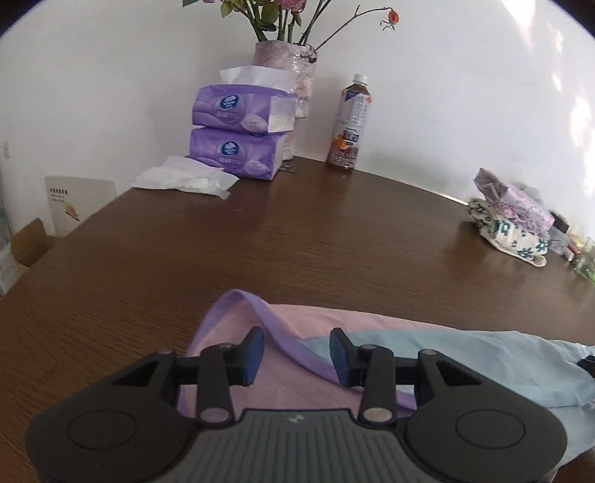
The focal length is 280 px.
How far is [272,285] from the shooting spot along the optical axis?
0.736 ft

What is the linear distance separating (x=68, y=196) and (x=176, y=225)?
852 mm

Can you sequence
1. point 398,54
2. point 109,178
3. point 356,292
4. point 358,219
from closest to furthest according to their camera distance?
point 356,292 < point 358,219 < point 398,54 < point 109,178

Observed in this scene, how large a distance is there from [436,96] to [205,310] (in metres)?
0.63

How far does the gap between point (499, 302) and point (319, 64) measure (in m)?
0.56

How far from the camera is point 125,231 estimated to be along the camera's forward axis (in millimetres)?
246

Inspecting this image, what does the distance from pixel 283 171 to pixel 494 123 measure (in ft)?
1.76

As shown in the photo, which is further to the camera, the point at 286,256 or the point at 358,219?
the point at 358,219

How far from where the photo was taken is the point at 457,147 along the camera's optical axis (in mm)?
534

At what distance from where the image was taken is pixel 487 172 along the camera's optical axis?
41.5 cm

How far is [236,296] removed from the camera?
193mm

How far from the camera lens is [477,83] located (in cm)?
43.1

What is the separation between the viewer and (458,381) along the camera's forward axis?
7.2 cm

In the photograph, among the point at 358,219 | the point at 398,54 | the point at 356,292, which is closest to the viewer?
the point at 356,292

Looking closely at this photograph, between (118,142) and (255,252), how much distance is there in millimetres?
690

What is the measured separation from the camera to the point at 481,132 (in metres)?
0.50

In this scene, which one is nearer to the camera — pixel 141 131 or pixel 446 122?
pixel 446 122

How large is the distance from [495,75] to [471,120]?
15.1cm

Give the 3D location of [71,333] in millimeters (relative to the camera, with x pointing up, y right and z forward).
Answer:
(-45, -156, 140)

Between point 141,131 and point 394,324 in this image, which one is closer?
point 394,324

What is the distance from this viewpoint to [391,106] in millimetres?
508

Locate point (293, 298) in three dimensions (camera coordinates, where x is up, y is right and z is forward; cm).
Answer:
(-2.3, -0.4, 21.7)

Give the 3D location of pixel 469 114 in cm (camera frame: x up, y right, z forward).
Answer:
(36.4, 40.4, 48.2)
